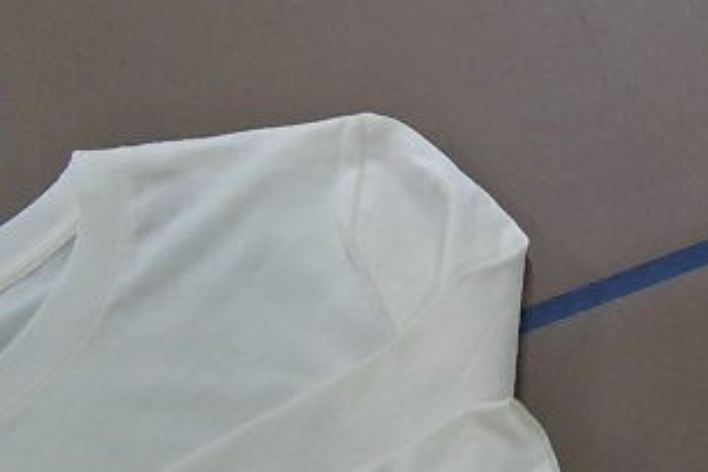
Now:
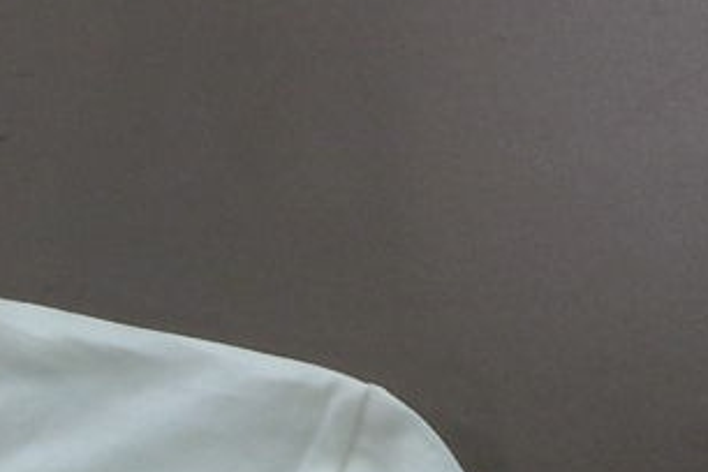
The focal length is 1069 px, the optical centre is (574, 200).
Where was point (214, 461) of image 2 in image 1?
[293, 197]
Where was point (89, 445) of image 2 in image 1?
[215, 207]
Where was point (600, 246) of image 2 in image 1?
[497, 27]
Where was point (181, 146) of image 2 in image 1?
[229, 35]
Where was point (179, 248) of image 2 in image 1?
[242, 91]
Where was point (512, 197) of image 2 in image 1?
[438, 14]
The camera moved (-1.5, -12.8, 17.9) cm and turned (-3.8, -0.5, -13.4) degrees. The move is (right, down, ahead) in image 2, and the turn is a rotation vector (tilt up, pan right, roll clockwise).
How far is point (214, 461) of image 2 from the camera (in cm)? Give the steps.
In image 1: (293, 197)
Lens distortion: small
With the camera's turn undone = (293, 197) rotated by (3.8, 0.5, 13.4) degrees = (318, 63)
Parallax in y = 63 - 461 = -398 px
Pixels from centre = 63 - 200 = -137 px
Depth = (focal length · move down - pixels from centre · move ahead) / parallax = (1069 · (-12.8) - (-137) · 17.9) / (-398) = (-13683.2 - (-2452.3)) / (-398) = -11230.9 / (-398) = 28.2 cm
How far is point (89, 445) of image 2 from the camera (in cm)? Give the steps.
In image 1: (215, 207)
Lens distortion: small
With the camera's turn undone = (215, 207) rotated by (3.8, 0.5, 13.4) degrees = (240, 54)
Parallax in y = 54 - 445 = -391 px
Pixels from centre = 54 - 200 = -146 px
Depth = (focal length · move down - pixels from centre · move ahead) / parallax = (1069 · (-12.8) - (-146) · 17.9) / (-391) = (-13683.2 - (-2613.4)) / (-391) = -11069.8 / (-391) = 28.3 cm
